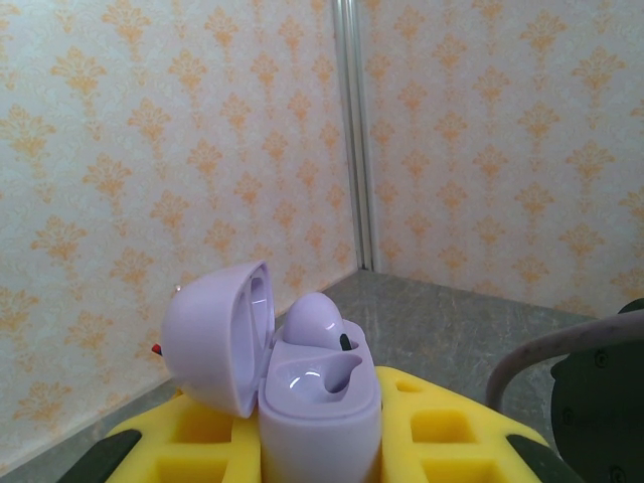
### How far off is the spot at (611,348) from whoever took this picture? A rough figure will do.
about 6 inches

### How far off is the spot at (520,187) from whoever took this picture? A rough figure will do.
about 26 inches

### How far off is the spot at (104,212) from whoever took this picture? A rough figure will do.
about 20 inches

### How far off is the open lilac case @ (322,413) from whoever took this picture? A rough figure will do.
about 2 inches

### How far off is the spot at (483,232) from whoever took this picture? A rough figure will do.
about 28 inches

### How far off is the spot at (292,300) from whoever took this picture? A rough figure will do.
about 30 inches

